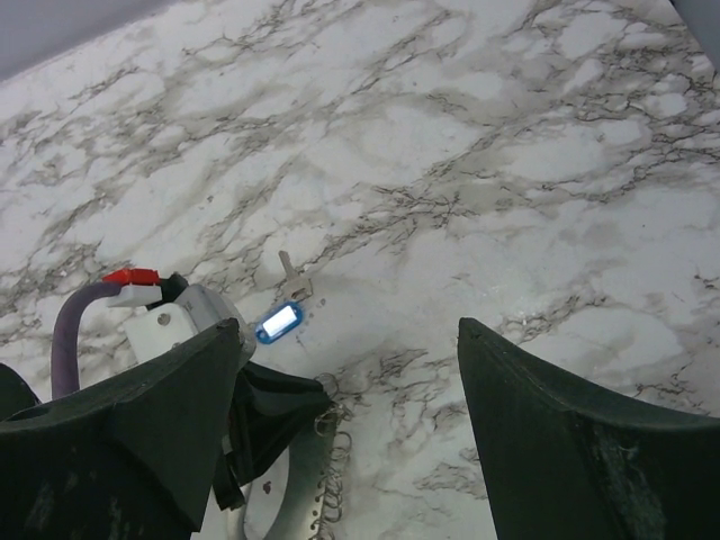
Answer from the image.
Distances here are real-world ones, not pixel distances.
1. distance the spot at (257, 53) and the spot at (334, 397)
About 37.7 cm apart.
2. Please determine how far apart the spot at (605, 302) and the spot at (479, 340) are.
The distance is about 26.0 cm.
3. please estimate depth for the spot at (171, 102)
It's roughly 49.6 cm from the lens.
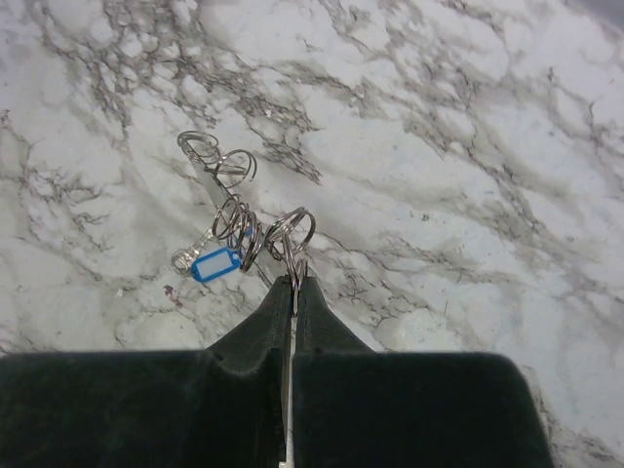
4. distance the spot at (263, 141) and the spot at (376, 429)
About 36.8 cm apart.
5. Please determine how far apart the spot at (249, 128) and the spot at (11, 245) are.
The distance is about 25.6 cm.
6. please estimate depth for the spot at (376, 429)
It's roughly 2.9 cm from the lens.
